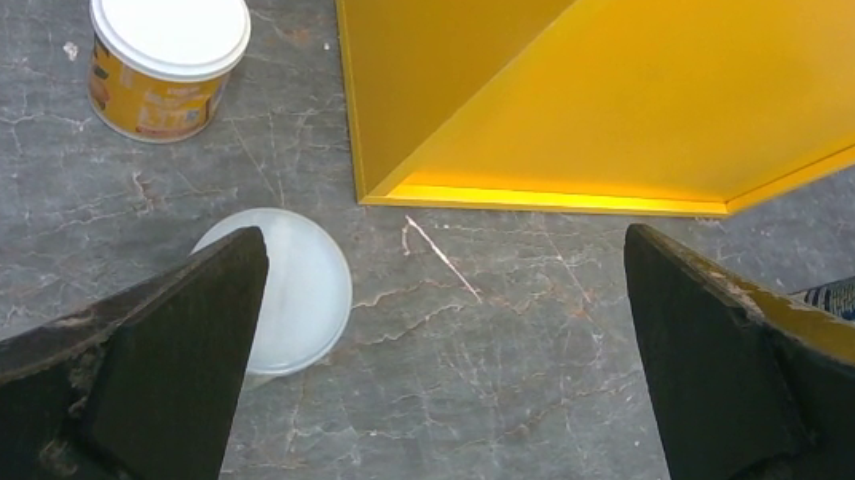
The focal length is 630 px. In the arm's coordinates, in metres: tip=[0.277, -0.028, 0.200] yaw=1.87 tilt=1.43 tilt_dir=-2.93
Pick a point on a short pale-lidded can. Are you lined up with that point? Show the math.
Short pale-lidded can: pixel (289, 294)
Spot straight below the gripper: (289, 346)
Offset right in the picture: about -0.002 m
Offset up in the picture: about 0.021 m
Picture right, in the arm's axes = (cos(yaw), sin(yaw)) = (cos(1.87), sin(1.87)) = (-0.295, 0.956)
Picture up, in the arm's axes = (-sin(yaw), cos(yaw)) = (-0.956, -0.295)
Move = offset right * picture right + offset up * picture up = -0.002 * (-0.295, 0.956) + 0.021 * (-0.956, -0.295) = (-0.019, -0.008) m
New position = tip + move = (0.277, -0.028) + (-0.019, -0.008) = (0.258, -0.036) m
Length of the move = sqrt((-0.019)^2 + (-0.008)^2) = 0.021 m
Lined up (within 0.02 m)? 0.021 >= 0.02, so no
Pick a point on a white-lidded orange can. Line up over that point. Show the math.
White-lidded orange can: pixel (169, 39)
Spot straight below the gripper: (289, 346)
Offset right in the picture: about -0.070 m
Offset up in the picture: about 0.122 m
Picture right, in the arm's axes = (cos(yaw), sin(yaw)) = (cos(1.87), sin(1.87)) = (-0.295, 0.956)
Picture up, in the arm's axes = (-sin(yaw), cos(yaw)) = (-0.956, -0.295)
Move = offset right * picture right + offset up * picture up = -0.070 * (-0.295, 0.956) + 0.122 * (-0.956, -0.295) = (-0.096, -0.103) m
New position = tip + move = (0.277, -0.028) + (-0.096, -0.103) = (0.181, -0.131) m
Length of the move = sqrt((-0.096)^2 + (-0.103)^2) = 0.141 m
Lined up before the move (within 0.02 m)? 0.141 >= 0.02, so no
